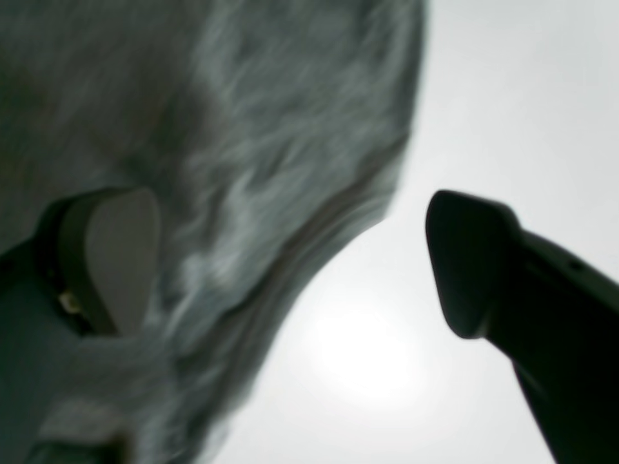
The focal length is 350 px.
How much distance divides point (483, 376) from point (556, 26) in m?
0.266

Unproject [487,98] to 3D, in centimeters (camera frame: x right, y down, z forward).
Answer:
(12.3, -9.3, 25.2)

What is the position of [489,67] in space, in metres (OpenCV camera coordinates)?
(0.124, -0.114, 0.252)

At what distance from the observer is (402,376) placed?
242 mm

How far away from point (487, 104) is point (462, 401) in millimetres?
209

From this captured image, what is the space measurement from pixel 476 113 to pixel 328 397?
0.215 meters

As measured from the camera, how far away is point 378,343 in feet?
0.777

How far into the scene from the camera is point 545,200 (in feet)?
0.876

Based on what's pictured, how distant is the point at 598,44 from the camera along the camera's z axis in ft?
0.924

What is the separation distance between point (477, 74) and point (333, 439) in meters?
0.264

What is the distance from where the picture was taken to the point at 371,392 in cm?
23.6

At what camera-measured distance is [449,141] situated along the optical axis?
0.245 m

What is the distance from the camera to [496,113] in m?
0.253

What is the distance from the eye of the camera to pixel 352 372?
9.14 inches

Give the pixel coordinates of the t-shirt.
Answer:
(230, 128)
